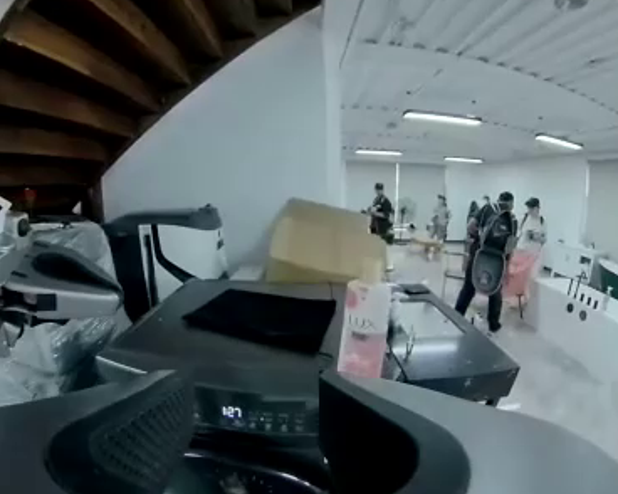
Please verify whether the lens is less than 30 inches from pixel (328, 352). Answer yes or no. yes
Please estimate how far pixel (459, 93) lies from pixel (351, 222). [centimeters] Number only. 281.1
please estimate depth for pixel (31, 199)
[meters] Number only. 0.906
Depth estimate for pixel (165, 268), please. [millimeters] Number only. 1183
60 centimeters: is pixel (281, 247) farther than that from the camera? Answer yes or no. yes
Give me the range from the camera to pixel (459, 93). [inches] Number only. 111.1
